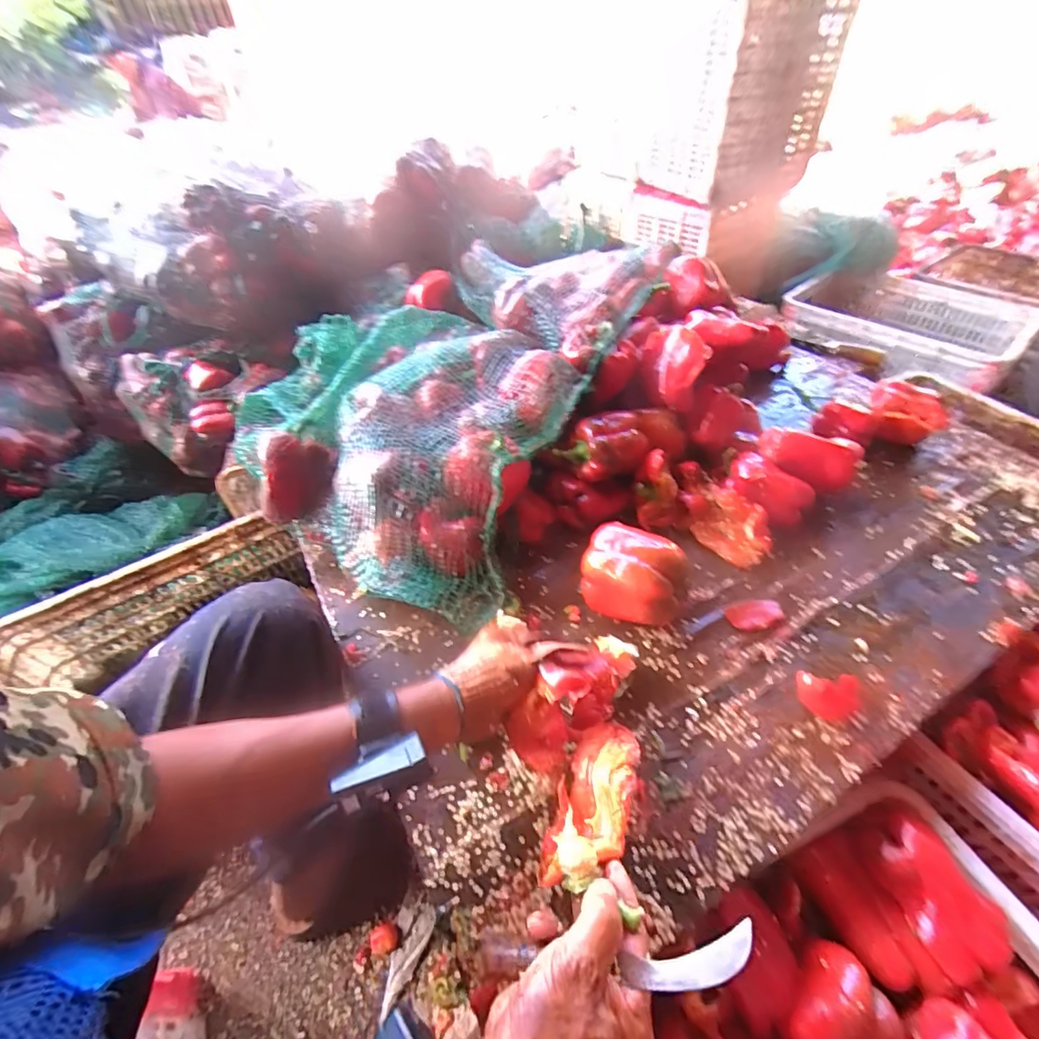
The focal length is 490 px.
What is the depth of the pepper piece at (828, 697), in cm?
49.7
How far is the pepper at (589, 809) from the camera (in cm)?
39.0
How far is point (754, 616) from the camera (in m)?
0.568
